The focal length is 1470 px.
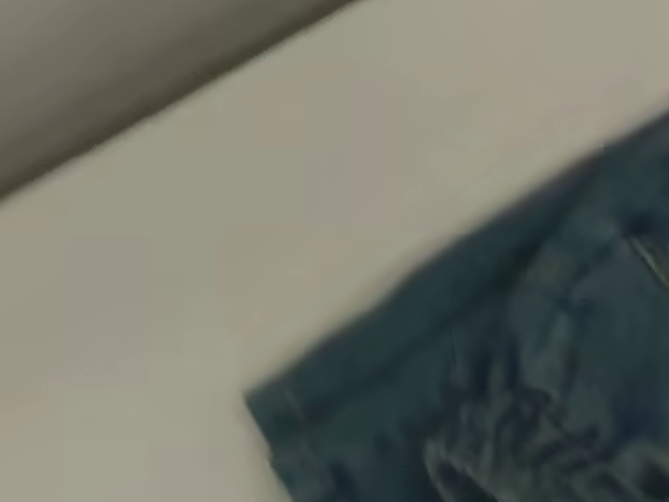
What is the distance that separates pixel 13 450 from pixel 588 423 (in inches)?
9.58

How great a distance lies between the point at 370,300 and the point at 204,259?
3.05 inches

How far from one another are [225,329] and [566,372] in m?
0.151

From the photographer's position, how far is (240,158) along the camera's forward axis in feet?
2.204

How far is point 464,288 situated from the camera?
617 millimetres

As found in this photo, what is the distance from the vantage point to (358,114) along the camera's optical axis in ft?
2.213

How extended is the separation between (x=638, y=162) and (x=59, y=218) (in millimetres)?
256

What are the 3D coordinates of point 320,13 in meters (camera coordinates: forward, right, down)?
(0.772, -0.008, -0.122)

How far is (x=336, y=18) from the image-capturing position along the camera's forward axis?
696mm

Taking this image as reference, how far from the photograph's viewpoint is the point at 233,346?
2.082 feet

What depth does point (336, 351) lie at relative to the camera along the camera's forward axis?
2.023 ft

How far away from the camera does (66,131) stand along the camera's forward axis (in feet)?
2.441

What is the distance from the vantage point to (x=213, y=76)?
76.3cm

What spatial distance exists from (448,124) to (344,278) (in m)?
0.087

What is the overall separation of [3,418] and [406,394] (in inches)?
6.92

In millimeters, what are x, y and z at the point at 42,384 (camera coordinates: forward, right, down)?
(636, -126, 58)

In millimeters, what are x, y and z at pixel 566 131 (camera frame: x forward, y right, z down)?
(660, 102, -52)

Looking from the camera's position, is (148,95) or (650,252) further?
(148,95)

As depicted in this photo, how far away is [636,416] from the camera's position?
559mm
